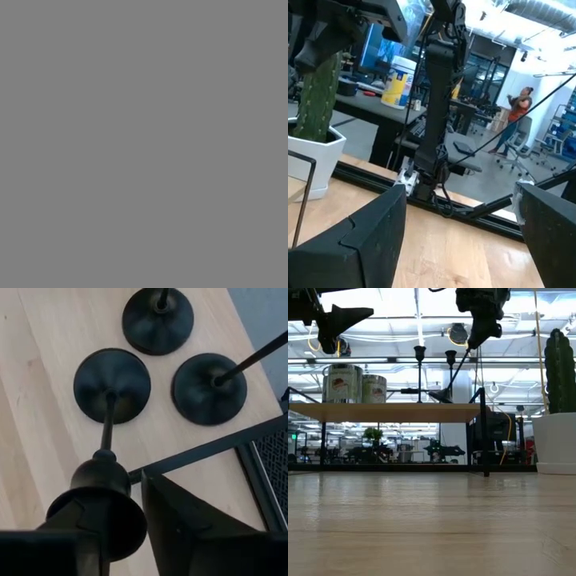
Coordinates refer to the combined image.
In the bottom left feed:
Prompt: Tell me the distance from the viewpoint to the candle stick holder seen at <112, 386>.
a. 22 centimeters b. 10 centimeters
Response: a

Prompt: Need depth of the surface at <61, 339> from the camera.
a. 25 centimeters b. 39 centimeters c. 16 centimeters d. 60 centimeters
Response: a

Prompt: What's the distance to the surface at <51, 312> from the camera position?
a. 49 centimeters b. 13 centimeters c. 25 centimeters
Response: c

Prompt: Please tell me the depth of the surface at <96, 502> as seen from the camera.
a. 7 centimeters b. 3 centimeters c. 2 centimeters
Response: a

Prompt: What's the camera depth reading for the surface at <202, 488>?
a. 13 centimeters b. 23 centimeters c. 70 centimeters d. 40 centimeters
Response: d

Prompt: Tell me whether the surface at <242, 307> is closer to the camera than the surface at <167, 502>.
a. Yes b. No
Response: b

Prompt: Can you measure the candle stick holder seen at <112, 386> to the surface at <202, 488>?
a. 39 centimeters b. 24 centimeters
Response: b

